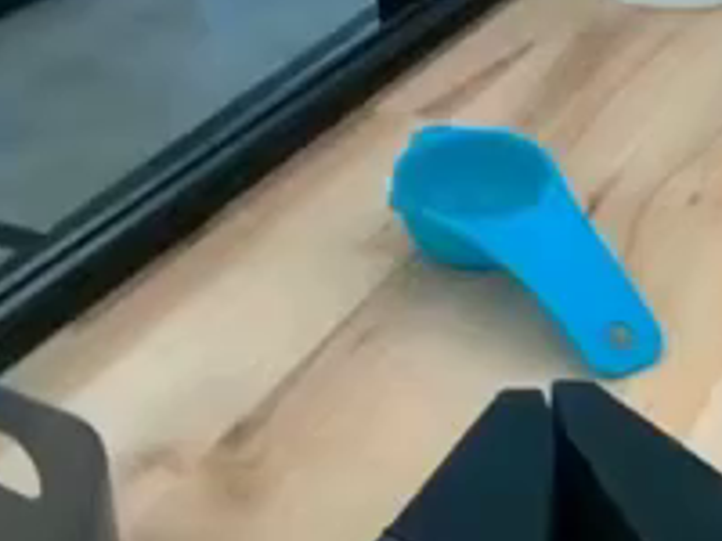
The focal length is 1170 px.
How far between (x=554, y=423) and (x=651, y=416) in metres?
0.28

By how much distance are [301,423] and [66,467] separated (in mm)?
135

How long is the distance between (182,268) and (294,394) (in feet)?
0.35

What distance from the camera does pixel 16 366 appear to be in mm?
433

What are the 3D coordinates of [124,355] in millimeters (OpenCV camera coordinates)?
(-85, 30, 432)

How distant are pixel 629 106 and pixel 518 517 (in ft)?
1.66

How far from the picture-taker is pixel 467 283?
0.44 meters

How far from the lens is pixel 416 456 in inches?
14.09

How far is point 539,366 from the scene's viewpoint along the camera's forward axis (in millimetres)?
389

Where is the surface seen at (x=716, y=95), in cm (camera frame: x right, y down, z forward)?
(17.2, -8.5, 55.3)

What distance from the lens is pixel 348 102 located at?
1.943 ft

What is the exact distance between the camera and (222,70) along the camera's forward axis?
3007mm

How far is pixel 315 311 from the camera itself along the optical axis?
440 millimetres

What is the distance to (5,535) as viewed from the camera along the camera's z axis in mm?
275

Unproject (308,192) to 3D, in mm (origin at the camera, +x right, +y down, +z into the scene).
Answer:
(-22, -35, 525)

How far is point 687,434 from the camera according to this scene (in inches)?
13.64
